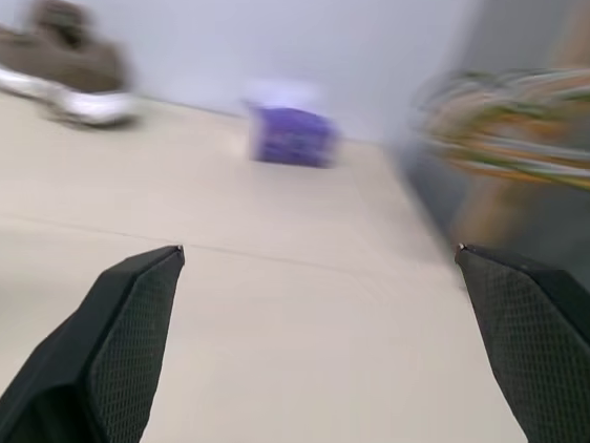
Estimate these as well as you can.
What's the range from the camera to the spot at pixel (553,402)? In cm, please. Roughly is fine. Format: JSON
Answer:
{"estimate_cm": 7}
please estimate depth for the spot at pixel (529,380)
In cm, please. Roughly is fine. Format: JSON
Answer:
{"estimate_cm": 8}
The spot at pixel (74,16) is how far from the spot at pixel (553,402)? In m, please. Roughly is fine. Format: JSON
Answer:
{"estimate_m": 0.69}
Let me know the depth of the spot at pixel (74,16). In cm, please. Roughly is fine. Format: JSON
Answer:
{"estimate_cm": 56}
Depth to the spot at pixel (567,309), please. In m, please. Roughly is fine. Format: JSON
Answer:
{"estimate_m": 0.07}
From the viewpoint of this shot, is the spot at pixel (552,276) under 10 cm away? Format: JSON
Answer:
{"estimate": true}
